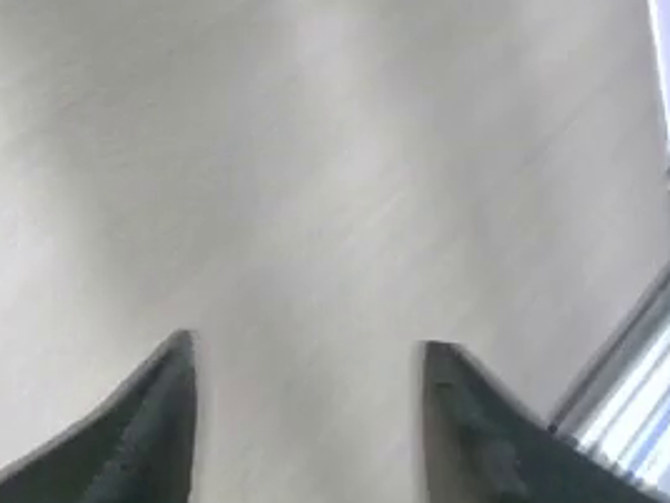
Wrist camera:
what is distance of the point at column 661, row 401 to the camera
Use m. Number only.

0.622

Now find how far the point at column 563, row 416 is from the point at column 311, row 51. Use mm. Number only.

282

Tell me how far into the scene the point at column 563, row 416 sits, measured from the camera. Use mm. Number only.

539

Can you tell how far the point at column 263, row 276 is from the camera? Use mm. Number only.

353

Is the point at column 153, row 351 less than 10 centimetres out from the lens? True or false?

false

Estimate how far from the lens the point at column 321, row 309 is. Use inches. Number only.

14.9

